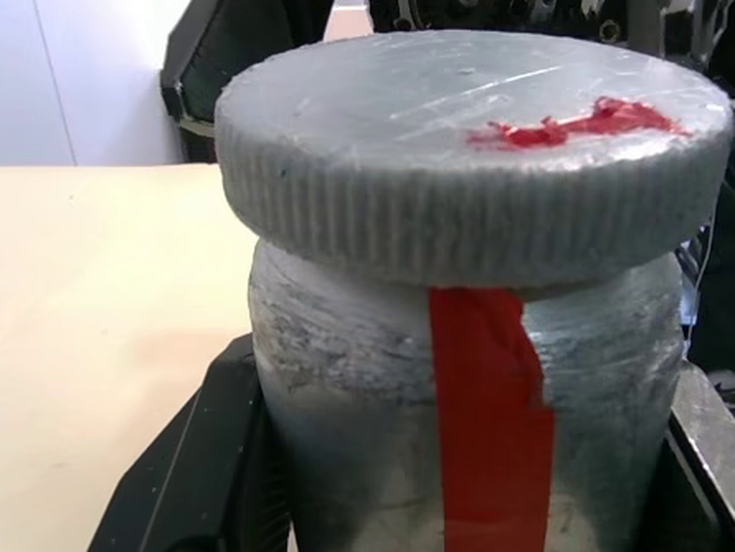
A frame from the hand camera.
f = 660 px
The point at (15, 321) sits deeper in the scene than the point at (380, 113), by 39 centimetres.
Straight-line distance, the point at (15, 321) to the point at (537, 490): 46 centimetres.
The estimated depth of the point at (260, 395) from the camera is 7 centimetres.
The point at (131, 504) appears at a camera distance of 6 centimetres.
The point at (724, 108) appears at a camera distance of 6 centimetres.
Relative to the camera, the point at (537, 490) sits at a depth of 6 centimetres.
